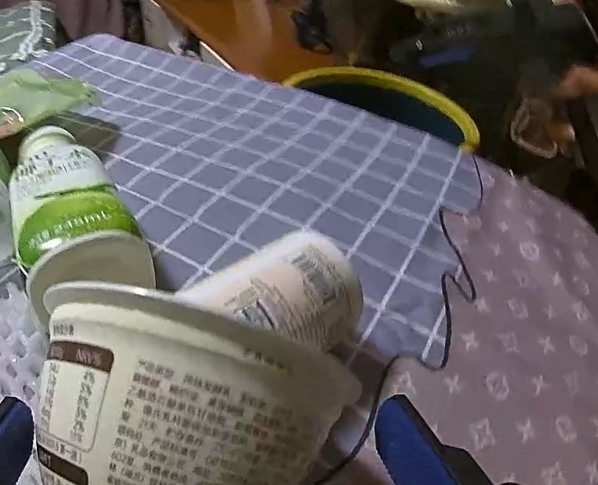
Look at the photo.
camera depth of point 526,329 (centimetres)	19.7
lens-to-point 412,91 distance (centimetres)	56.6
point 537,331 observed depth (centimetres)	19.7
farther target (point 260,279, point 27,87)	point 27,87
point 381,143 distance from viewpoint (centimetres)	31.8
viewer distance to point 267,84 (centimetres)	37.5
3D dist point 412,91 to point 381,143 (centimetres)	29.7
